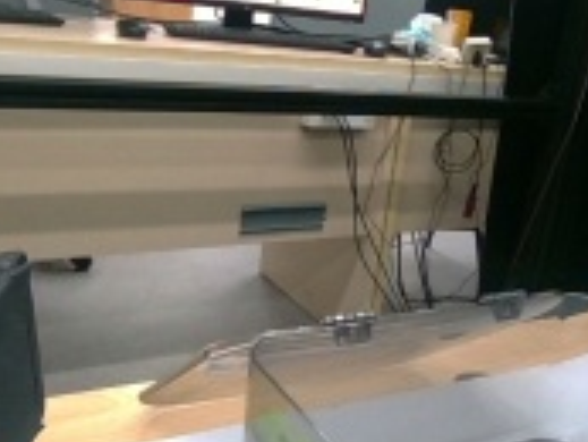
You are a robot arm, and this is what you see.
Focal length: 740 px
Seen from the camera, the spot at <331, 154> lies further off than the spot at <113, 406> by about 117 centimeters.
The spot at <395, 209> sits 178 centimeters from the camera.
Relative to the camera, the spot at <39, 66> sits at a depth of 128 centimeters.
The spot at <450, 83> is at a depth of 170 centimeters.
